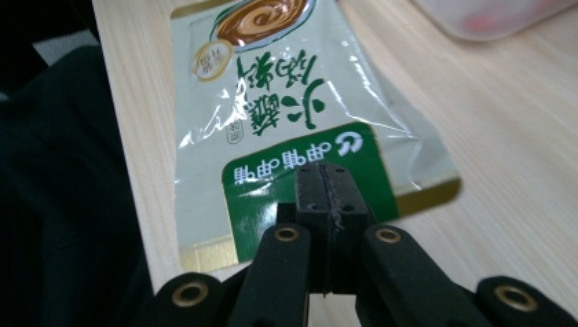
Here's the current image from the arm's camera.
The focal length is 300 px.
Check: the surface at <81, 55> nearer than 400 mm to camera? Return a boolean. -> True
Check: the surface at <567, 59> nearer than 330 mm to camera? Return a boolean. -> True
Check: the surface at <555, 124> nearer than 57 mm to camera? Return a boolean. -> False
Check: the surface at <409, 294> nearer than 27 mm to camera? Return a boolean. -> False
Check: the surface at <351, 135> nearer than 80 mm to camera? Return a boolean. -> False
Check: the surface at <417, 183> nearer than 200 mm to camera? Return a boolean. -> True
